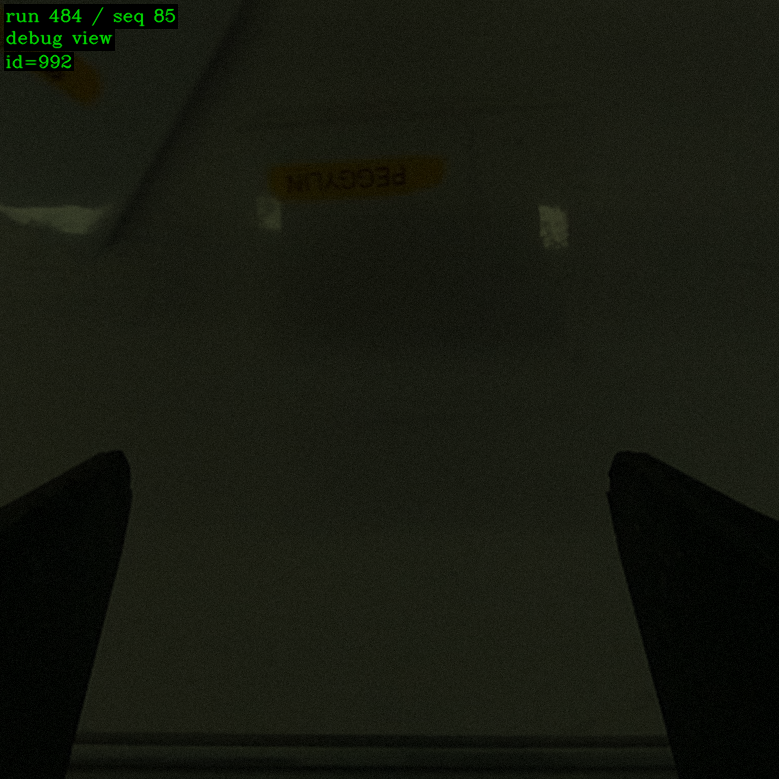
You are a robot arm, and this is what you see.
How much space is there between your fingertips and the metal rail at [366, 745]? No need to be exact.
17 centimetres in a straight line.
